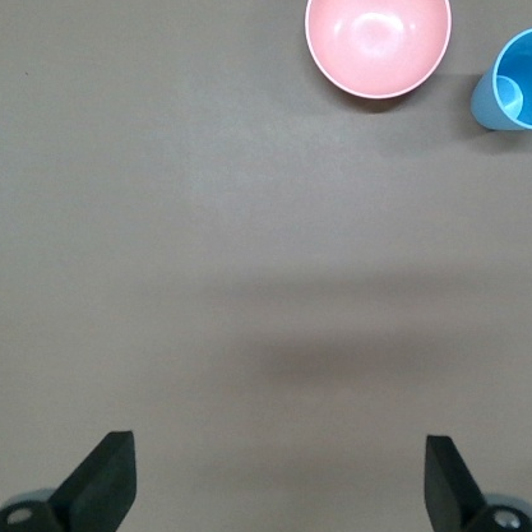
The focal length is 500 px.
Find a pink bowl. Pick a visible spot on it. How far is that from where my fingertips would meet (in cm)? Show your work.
Where the fingertips would meet: at (284, 445), depth ≈ 16.4 cm
Pink bowl: at (378, 12), depth ≈ 48.7 cm
Ahead = object depth − fingertip depth = 48.7 − 16.4 = 32.3 cm
Right of the fingertips ≈ 7.1 cm
Down from the fingertips ≈ -31.2 cm
Distance = √(ahead² + right² + down²) = √(32.3² + 7.1² + (-31.2)²) = 45.5 cm
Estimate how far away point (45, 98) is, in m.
0.513
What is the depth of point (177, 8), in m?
0.501
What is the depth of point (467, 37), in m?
0.506
